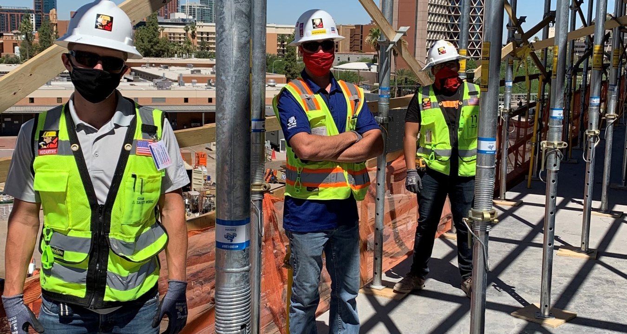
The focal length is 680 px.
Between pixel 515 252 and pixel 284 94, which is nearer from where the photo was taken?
pixel 284 94

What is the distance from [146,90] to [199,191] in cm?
3391

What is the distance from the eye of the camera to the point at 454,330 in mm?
5043

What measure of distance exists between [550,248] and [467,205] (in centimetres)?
71

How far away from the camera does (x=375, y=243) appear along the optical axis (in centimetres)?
581

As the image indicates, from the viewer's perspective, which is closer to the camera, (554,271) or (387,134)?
(387,134)

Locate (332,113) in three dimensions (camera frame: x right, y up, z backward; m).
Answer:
(0.11, 0.31, -4.02)

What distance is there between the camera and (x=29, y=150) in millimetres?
2664

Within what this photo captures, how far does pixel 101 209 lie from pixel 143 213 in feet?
0.56

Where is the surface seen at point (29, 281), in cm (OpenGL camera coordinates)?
(-136, -55, -326)

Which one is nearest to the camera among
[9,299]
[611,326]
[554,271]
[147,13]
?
[9,299]

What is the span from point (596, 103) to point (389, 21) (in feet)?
11.4

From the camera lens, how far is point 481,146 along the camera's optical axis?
3873mm

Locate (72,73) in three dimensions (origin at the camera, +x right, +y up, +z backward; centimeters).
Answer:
(-95, 37, -268)

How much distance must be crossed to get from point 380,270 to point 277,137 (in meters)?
64.6

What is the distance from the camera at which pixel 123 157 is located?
273 cm

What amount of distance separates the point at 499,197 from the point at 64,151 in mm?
7679

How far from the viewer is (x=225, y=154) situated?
2195mm

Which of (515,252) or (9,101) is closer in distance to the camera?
(9,101)

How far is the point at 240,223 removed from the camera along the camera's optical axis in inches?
89.4

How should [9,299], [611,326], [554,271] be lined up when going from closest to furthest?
1. [9,299]
2. [611,326]
3. [554,271]

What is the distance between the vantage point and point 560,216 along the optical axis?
8.76m

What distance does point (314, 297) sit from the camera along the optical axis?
4027 mm
